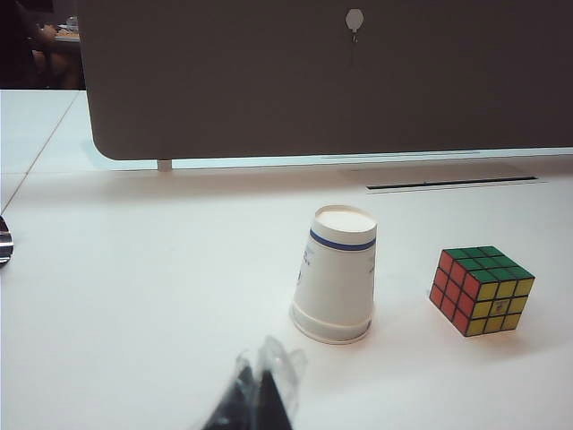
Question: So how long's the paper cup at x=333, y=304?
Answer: roughly 115 mm

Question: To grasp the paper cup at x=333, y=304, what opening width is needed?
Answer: roughly 61 mm

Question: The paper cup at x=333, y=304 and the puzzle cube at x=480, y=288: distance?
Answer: roughly 124 mm

